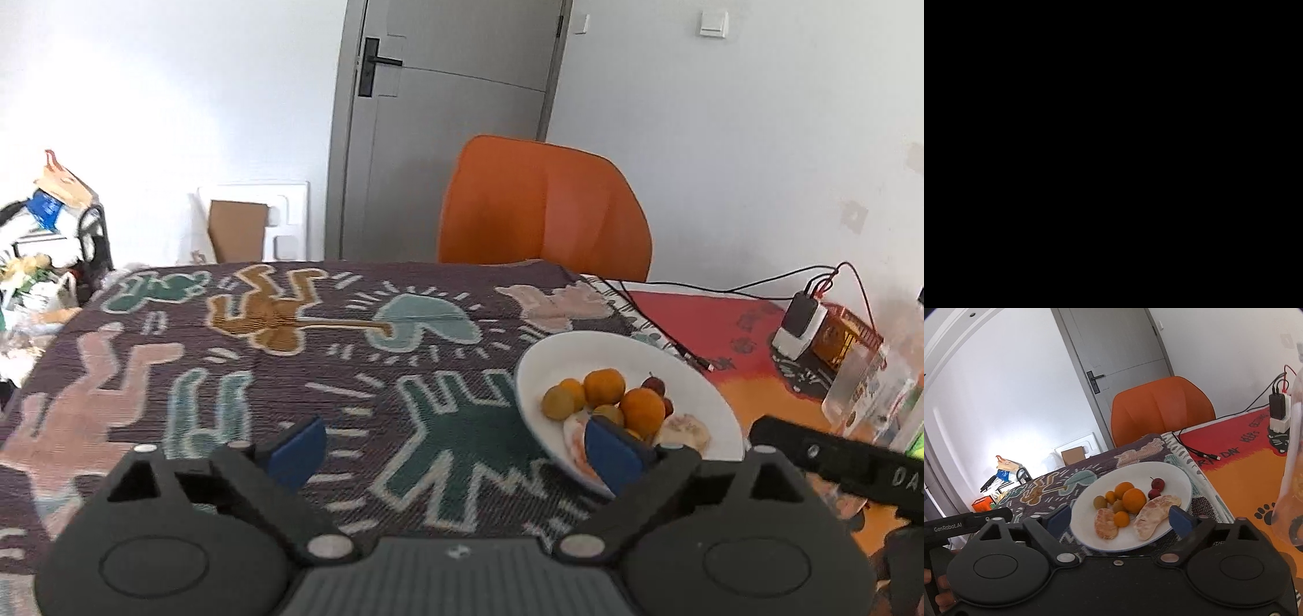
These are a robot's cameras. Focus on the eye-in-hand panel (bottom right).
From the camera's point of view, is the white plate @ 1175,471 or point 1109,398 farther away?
Point 1109,398
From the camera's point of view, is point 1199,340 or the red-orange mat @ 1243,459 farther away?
Point 1199,340
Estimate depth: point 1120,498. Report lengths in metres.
0.306 metres
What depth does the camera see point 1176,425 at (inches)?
30.4 inches
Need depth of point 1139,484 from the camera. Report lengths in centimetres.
34.0 centimetres
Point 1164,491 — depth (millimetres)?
297 millimetres
